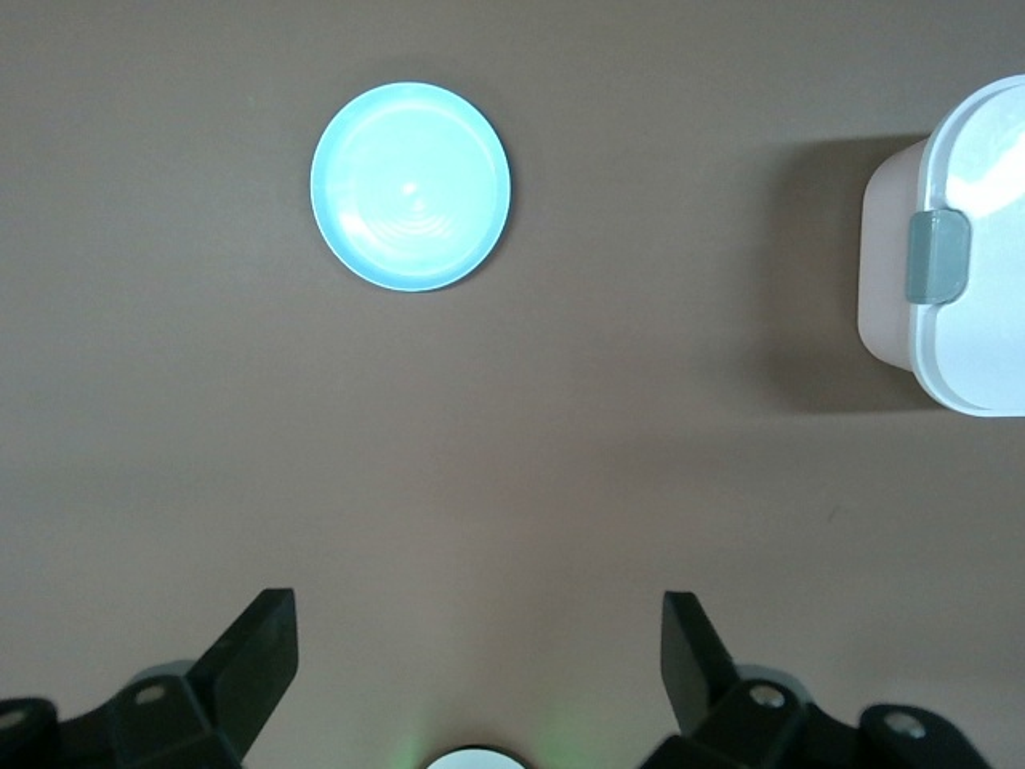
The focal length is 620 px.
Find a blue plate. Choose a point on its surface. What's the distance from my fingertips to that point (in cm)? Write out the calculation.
Where the fingertips would meet: at (478, 626), depth ≈ 16.4 cm
Blue plate: at (409, 185), depth ≈ 57.9 cm
Ahead = object depth − fingertip depth = 57.9 − 16.4 = 41.5 cm
Right of the fingertips ≈ -9.1 cm
Down from the fingertips ≈ -25.5 cm
Total distance = √(ahead² + right² + down²) = √(41.5² + (-9.1)² + (-25.5)²) = 49.6 cm
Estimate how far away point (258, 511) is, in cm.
64.7
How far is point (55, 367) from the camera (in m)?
0.62
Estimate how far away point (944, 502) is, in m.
0.63
